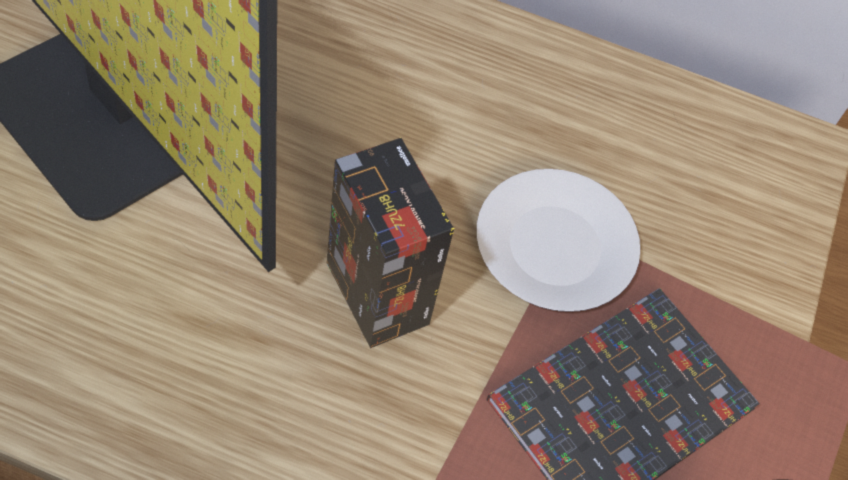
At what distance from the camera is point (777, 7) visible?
4.368 feet

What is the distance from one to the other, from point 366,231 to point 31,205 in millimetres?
368

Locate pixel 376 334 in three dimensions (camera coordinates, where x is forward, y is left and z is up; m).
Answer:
(1.041, 0.043, -0.086)

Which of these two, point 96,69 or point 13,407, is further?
point 96,69

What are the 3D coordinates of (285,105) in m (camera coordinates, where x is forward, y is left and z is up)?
(1.198, 0.145, 0.141)

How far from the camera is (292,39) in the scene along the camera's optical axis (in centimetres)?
124.6

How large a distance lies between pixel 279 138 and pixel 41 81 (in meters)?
0.25

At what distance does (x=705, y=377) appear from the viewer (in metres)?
1.07

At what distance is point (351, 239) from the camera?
0.99 metres

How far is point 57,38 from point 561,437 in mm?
663

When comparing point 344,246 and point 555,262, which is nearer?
point 344,246

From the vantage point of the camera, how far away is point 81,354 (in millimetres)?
1027

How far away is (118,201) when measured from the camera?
3.618 feet

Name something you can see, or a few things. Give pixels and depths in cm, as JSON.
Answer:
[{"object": "plate", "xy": [558, 239], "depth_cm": 114.4}, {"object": "book", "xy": [623, 398], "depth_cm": 105.0}]

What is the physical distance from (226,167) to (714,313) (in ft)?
1.66

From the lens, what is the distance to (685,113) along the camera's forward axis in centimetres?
125.4

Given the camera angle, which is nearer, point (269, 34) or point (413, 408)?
point (269, 34)

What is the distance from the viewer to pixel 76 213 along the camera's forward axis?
1.10 meters
